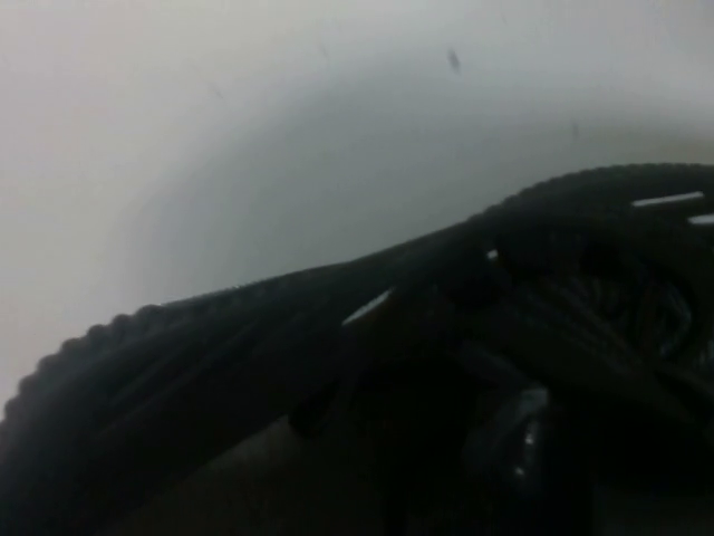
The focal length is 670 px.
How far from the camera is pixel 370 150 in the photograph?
24.1 centimetres

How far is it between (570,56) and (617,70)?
0.016 m

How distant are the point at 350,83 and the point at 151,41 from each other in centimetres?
7.8

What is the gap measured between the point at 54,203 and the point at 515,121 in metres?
0.174

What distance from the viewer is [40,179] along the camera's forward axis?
25.9 cm

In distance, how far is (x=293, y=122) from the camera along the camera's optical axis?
0.805ft

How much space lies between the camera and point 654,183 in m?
0.222

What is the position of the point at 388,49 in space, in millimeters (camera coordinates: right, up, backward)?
(15, 81, -242)

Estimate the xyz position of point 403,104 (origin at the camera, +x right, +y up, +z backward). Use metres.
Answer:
(0.020, 0.061, -0.241)

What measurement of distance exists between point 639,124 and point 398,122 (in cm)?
8.2

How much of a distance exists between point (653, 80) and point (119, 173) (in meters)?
0.193

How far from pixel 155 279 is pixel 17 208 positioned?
0.206 ft

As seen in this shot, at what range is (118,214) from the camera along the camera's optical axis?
25.3cm

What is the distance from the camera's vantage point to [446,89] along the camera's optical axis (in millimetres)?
239

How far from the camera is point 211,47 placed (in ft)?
0.822

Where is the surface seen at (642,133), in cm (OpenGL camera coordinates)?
(10.0, 4.8, -23.0)

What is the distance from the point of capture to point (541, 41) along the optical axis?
235mm

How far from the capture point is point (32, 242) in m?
0.258
